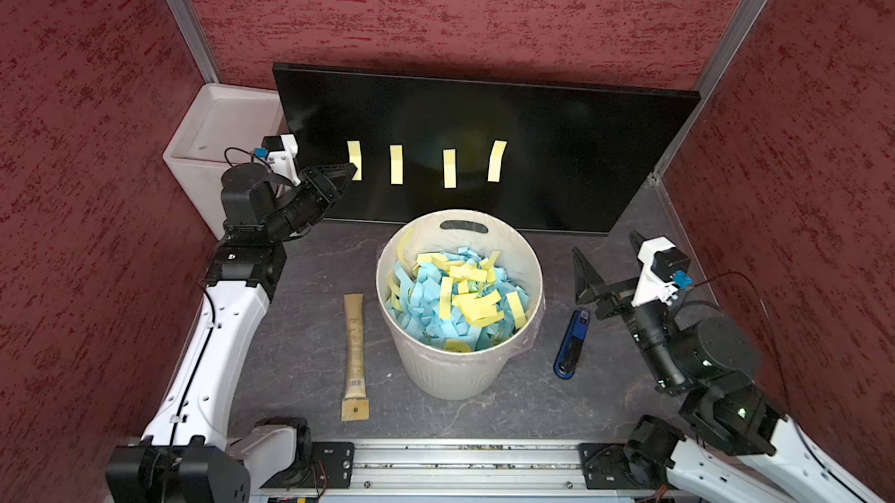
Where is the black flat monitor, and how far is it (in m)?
(558, 158), 1.157 m
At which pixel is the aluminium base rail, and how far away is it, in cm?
(382, 467), 76.1 cm
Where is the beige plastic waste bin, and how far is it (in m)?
(443, 374), 0.687 m
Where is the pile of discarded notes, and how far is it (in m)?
(459, 299), 0.701 m
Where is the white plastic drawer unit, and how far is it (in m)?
(220, 130), 0.966 m
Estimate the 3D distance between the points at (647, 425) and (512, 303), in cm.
28.7
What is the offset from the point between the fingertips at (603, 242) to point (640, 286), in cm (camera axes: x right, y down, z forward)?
0.7, 4.5, -10.1
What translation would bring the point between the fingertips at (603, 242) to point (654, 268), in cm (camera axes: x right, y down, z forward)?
1.5, 2.0, -11.9
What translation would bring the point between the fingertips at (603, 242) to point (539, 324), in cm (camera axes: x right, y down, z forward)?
-8.9, 12.7, 2.0
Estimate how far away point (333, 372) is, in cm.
86.0
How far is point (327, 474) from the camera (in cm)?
74.1
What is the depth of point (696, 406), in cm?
48.9
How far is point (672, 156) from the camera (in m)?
1.213
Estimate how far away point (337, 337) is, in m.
0.907
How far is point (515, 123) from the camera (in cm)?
91.1
